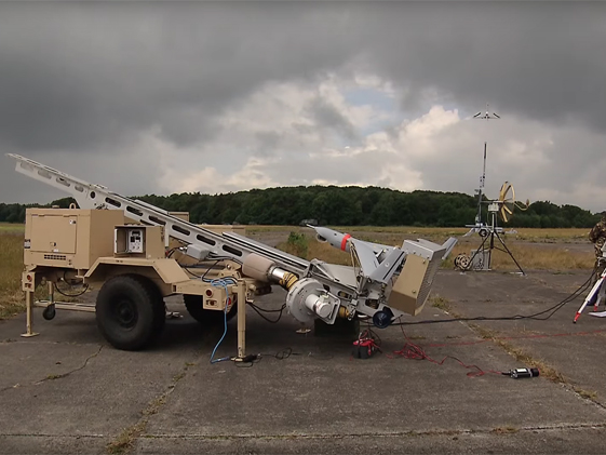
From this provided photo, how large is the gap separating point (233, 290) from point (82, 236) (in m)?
2.21

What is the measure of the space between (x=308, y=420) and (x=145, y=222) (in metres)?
4.62

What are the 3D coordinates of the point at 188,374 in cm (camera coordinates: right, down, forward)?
(-129, 166, 607)

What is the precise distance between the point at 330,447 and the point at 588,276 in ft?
53.9

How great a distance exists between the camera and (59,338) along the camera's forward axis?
7.85 meters

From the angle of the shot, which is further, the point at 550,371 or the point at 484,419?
the point at 550,371

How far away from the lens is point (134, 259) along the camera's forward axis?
701cm

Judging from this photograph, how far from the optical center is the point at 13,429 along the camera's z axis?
4.50 metres

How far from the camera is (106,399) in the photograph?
17.1 ft

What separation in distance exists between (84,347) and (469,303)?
25.8 ft

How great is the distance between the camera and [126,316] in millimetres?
7085

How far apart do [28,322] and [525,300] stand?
996 centimetres

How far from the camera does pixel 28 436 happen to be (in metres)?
4.36

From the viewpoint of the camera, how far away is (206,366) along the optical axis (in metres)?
6.37

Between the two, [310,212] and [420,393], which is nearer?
[420,393]

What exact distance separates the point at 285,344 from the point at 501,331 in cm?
362

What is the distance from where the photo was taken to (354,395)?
5341mm

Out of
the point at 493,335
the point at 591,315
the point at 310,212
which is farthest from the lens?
the point at 310,212

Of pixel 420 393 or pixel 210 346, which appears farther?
pixel 210 346

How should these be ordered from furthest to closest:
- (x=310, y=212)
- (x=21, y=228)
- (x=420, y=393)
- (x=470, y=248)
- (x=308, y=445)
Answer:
1. (x=21, y=228)
2. (x=310, y=212)
3. (x=470, y=248)
4. (x=420, y=393)
5. (x=308, y=445)

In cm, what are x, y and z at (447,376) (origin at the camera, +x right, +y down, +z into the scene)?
(165, 169, 598)

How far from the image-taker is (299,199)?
48.1m

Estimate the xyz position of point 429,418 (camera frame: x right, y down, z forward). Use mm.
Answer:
(1122, 1695, 4670)
